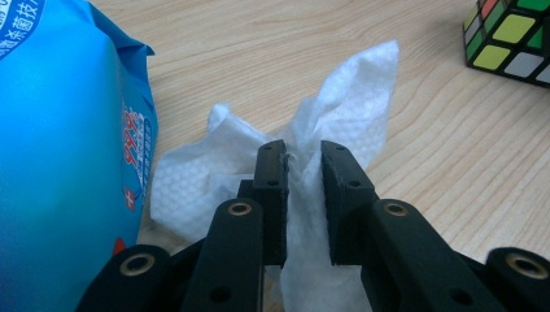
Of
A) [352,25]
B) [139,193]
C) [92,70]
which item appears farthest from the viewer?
[352,25]

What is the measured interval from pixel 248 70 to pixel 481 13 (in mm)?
155

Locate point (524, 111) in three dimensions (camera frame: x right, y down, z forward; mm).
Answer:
(146, -26, 164)

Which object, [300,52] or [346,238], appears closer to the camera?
[346,238]

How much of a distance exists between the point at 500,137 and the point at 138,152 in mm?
177

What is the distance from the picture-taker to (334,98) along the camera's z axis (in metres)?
0.097

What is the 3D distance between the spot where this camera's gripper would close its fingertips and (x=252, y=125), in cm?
4.1

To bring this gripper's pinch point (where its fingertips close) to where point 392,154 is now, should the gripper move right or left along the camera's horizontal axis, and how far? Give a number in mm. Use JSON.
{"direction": "right", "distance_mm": 48}

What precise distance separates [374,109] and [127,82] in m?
0.095

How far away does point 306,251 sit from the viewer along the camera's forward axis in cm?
8.5

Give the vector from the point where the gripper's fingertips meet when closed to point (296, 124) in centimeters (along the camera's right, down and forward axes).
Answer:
(-0.2, -1.9, -1.1)

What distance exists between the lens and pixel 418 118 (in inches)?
6.01

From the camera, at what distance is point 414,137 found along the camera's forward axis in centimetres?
14.5

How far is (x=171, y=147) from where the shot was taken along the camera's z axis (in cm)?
12.9

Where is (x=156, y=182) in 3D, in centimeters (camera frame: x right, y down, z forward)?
(-4.2, 0.9, 9.9)

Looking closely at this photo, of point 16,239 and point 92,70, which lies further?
point 92,70

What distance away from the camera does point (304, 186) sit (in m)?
0.089

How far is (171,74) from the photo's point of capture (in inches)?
6.11

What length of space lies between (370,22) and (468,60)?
0.228 feet

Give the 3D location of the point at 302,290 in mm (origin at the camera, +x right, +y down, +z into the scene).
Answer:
(8, 40, 84)

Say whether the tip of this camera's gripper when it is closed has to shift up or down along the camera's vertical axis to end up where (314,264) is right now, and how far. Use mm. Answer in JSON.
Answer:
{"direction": "down", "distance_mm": 25}

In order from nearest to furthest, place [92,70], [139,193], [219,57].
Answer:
[92,70]
[139,193]
[219,57]

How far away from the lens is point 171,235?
0.093 m

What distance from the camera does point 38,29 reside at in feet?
0.237

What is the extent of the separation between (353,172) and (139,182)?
0.071 meters

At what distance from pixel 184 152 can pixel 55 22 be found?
52mm
